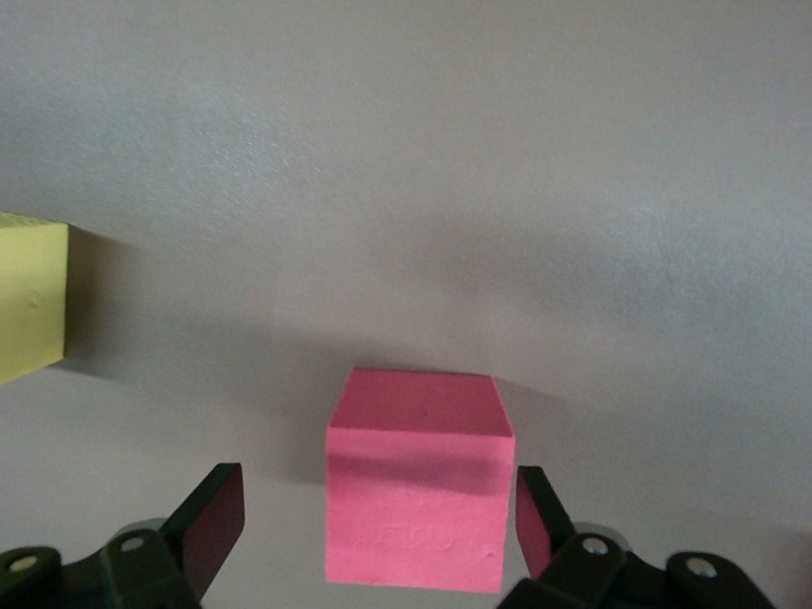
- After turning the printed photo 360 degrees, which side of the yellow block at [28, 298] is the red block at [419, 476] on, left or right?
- Right
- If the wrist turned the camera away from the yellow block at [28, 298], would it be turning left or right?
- Right
